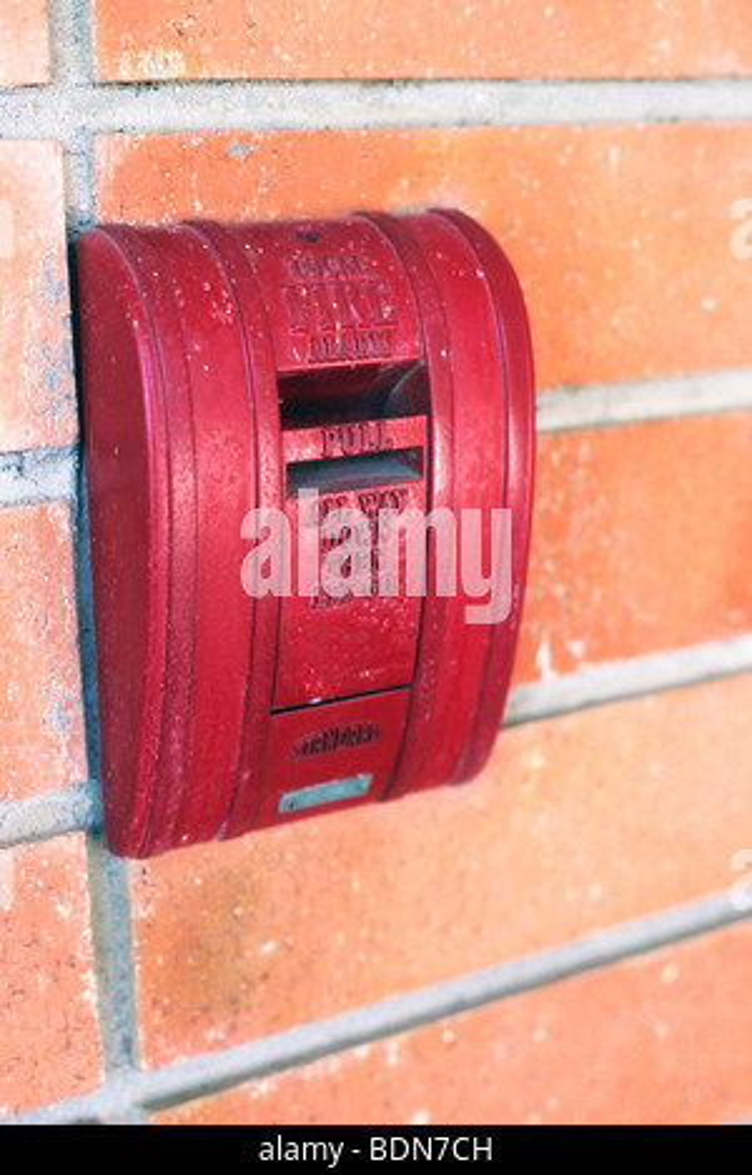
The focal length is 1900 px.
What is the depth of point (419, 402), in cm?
44.5
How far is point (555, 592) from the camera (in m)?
0.540
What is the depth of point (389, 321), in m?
0.438
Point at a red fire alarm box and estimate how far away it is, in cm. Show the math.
Location: (302, 514)
Edges: (266, 825), (332, 224)
Size in the image = √((332 − 266)² + (825 − 224)²) = 605 px
True size ≈ 14.0 cm
Depth = focal length × true size ÷ size in the image = 1900 × 14.0 ÷ 605 = 44.0 cm
